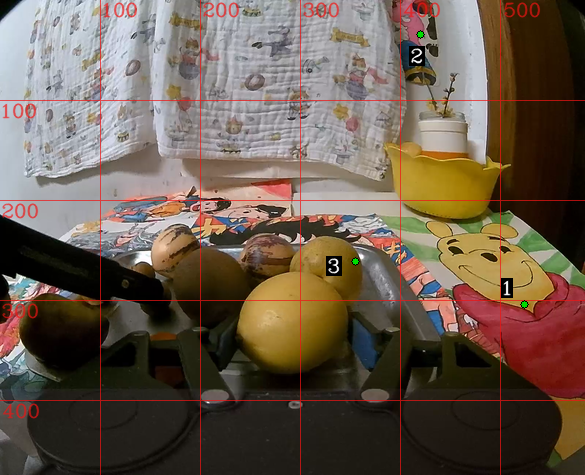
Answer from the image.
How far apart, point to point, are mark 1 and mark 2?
51.4 cm.
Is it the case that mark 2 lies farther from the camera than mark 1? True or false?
True.
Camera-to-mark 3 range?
18.4 cm.
